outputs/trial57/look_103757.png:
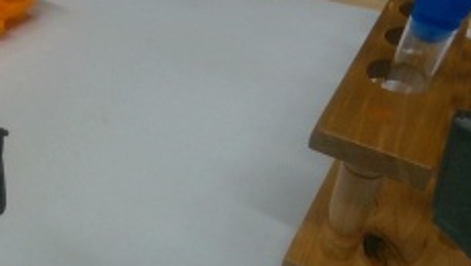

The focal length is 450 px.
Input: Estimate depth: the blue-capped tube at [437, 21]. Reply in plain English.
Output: The blue-capped tube at [437, 21] sits about 14.2 centimeters away.
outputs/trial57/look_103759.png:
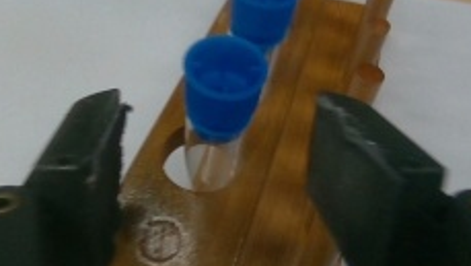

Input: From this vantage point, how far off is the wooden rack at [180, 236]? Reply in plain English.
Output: That's 10.7 centimeters.
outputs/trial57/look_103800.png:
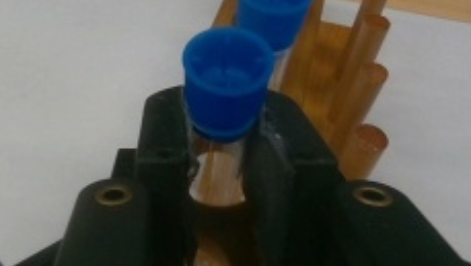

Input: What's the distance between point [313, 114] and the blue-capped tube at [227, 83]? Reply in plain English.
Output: Straight line: 15.9 centimeters.
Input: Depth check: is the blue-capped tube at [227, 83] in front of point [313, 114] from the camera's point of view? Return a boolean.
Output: True
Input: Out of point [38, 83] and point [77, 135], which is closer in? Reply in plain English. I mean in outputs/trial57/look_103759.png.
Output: Should be point [77, 135].
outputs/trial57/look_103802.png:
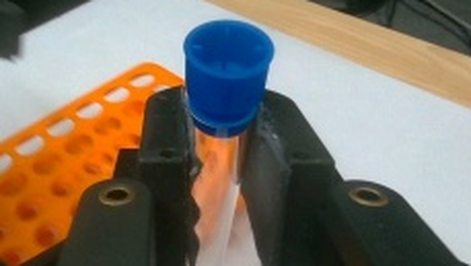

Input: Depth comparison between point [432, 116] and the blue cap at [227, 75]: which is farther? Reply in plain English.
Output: That's point [432, 116].
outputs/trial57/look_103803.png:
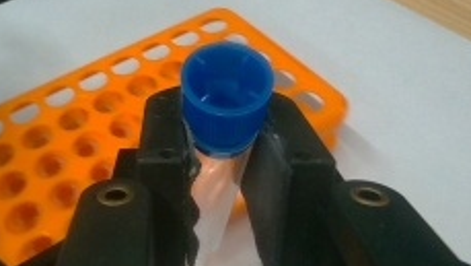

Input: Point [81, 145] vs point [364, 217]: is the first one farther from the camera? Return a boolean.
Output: True
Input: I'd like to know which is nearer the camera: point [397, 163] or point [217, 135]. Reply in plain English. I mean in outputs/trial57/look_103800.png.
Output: Closer: point [217, 135]
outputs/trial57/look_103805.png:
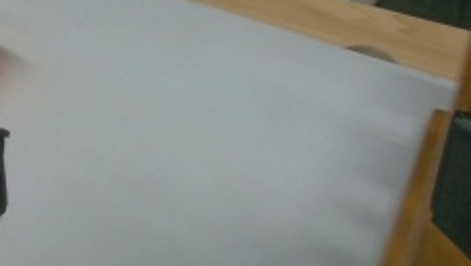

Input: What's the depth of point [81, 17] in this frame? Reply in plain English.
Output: That's 37.4 centimeters.
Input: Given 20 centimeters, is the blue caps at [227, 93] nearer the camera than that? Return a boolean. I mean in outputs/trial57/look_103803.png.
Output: True
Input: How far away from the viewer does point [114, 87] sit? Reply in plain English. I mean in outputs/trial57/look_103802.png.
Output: Somewhere near 30.7 centimeters.
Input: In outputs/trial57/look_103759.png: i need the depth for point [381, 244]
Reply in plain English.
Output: It's about 7.6 centimeters away.
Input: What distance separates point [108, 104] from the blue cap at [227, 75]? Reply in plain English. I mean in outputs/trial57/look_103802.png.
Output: roughly 24.3 centimeters
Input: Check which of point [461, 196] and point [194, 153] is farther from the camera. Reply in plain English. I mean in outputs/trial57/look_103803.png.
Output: Point [461, 196] is the more distant one.
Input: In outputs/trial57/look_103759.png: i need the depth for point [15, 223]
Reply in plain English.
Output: The depth is 6.0 centimeters.
